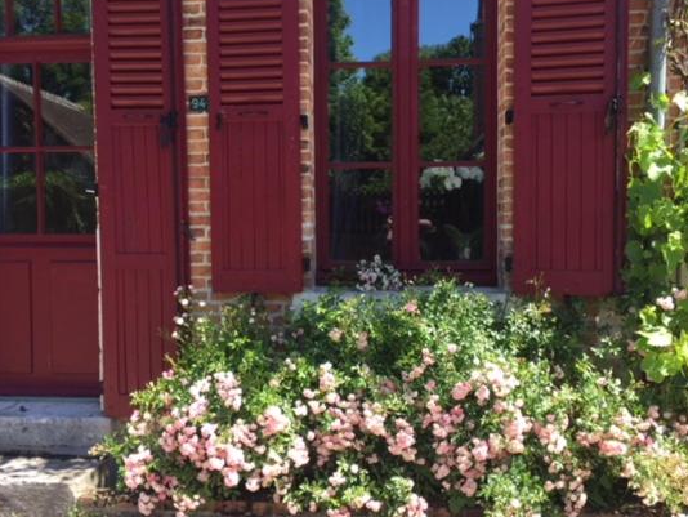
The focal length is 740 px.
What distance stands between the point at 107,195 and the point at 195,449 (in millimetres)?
1645

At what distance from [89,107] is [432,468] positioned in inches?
123

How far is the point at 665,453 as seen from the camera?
368cm

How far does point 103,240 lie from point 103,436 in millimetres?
1165

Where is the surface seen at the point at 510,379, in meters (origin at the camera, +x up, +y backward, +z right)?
(-0.58, -3.57, 0.79)

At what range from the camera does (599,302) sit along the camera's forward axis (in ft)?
14.0

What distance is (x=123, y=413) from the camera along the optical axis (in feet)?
14.7

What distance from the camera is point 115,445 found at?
12.9 feet

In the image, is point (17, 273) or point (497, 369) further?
point (17, 273)

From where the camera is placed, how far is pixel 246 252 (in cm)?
432

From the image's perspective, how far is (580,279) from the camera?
13.6 ft

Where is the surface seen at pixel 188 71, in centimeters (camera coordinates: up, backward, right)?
(110, -437, -92)

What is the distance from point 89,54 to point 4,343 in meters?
1.98

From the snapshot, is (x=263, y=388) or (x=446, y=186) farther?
(x=446, y=186)

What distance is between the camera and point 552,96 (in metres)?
4.14

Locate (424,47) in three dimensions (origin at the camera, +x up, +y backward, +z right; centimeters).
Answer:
(129, -454, 49)

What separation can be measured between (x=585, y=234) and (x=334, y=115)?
1.65 meters

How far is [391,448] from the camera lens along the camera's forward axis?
3.64 meters

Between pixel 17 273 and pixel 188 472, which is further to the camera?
pixel 17 273

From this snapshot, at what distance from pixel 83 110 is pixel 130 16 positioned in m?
0.82

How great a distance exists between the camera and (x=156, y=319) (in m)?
4.41
